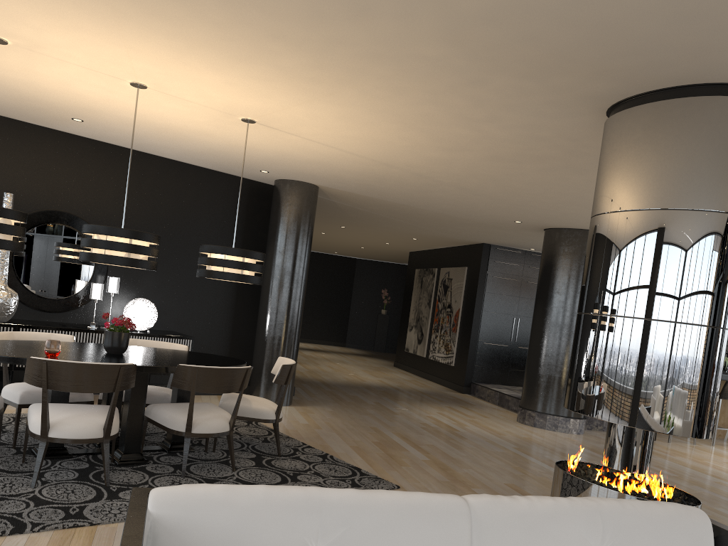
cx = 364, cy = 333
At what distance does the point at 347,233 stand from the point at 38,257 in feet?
22.9

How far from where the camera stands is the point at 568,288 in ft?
27.6

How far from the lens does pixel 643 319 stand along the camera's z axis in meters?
3.40

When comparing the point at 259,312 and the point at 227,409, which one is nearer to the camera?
the point at 227,409

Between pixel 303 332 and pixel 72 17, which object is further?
pixel 303 332

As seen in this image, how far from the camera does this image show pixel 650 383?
11.0ft

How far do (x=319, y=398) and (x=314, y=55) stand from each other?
18.7 feet

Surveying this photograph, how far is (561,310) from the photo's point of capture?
845 cm

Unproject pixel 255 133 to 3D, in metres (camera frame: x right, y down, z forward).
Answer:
(-0.95, -1.76, 5.52)

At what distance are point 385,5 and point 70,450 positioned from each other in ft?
12.1

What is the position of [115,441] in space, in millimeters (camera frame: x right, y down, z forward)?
(-1772, 770, 4476)

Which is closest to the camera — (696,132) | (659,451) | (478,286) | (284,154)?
(696,132)

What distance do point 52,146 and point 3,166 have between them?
513 mm

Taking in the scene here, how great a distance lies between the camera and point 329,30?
3222mm

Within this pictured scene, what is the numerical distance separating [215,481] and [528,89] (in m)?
3.24

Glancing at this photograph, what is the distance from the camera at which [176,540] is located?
167 cm

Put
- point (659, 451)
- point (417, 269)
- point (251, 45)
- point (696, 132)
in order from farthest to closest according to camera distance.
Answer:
point (417, 269) → point (659, 451) → point (251, 45) → point (696, 132)

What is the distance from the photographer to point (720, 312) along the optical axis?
328 centimetres

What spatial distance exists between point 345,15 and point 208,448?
3.51 metres

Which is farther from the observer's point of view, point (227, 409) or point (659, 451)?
point (659, 451)

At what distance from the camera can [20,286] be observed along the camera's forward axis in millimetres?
6352

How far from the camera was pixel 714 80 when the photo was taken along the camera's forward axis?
3.22 m

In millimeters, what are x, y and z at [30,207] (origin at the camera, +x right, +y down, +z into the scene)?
(-3371, -1267, 6351)
